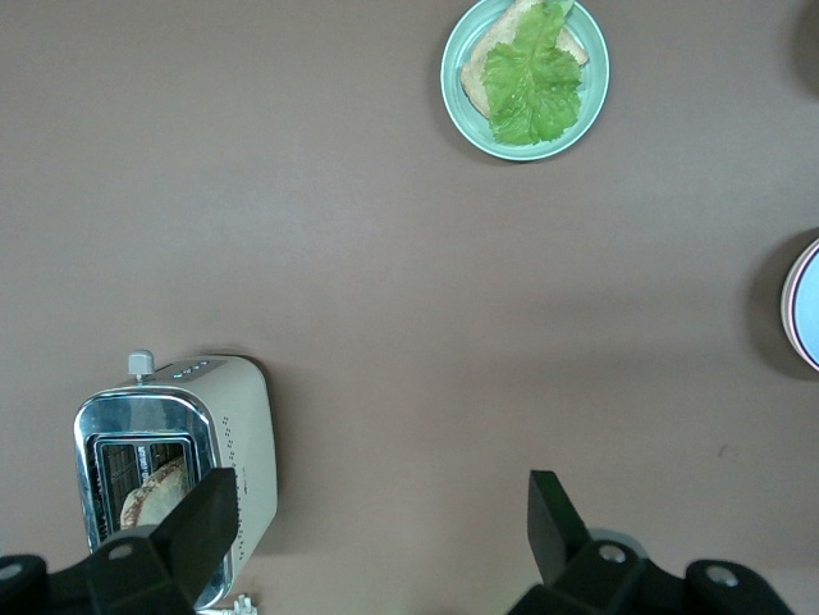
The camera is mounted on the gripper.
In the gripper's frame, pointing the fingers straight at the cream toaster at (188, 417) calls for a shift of 219 mm left and 73 mm down.
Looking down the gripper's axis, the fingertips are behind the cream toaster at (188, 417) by 332 mm.
